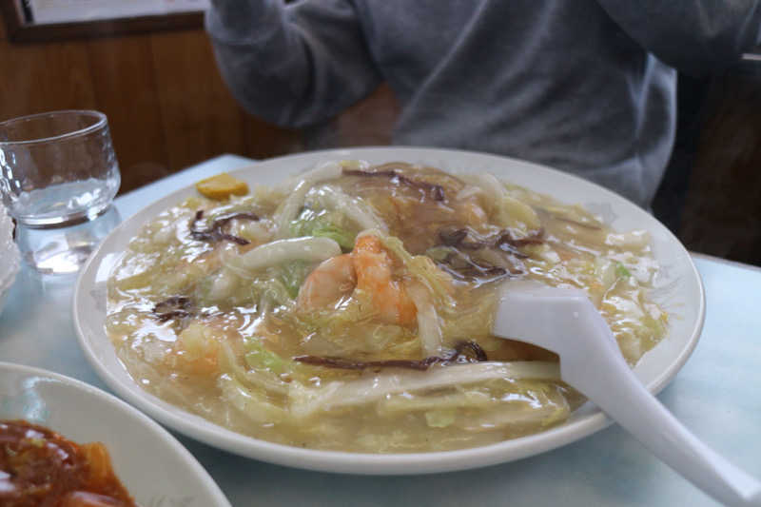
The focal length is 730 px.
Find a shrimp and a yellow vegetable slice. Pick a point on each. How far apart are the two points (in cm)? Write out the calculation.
Shrimp: at (360, 278), depth ≈ 29.8 cm
Yellow vegetable slice: at (222, 186), depth ≈ 43.3 cm
Gap in the image plane ≈ 9.9 cm
Depth gap = 43.3 - 29.8 = 13.5 cm
Distance = √(gap in the image plane² + depth gap²) = √(9.9² + 13.5²) = 16.7 cm
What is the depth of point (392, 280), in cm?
30.3
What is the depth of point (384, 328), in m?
0.292
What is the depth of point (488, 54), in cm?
56.4
